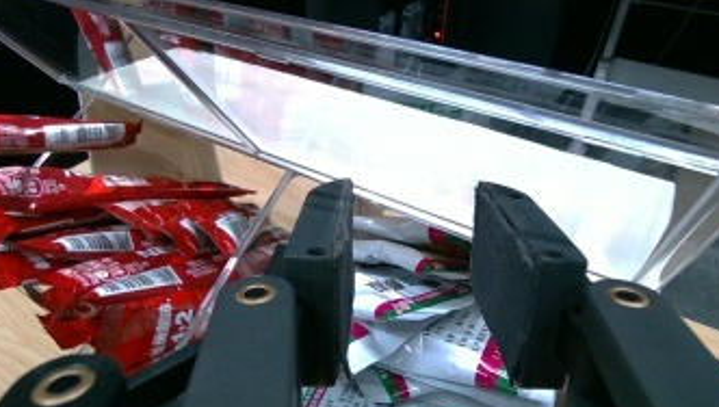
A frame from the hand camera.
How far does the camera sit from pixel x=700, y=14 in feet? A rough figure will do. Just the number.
5
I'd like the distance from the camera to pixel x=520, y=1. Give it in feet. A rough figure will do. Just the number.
5
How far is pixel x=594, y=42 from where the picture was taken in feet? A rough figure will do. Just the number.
6
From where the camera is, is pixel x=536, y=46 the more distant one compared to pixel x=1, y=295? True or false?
True.
